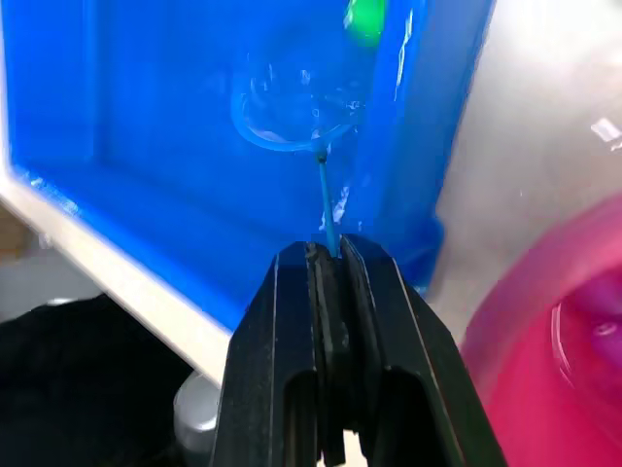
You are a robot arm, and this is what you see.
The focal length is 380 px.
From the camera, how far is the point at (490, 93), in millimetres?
155
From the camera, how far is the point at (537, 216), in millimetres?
149
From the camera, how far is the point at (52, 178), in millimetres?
245
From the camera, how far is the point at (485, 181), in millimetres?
160
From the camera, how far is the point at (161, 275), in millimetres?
168
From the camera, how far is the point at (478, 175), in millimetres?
162
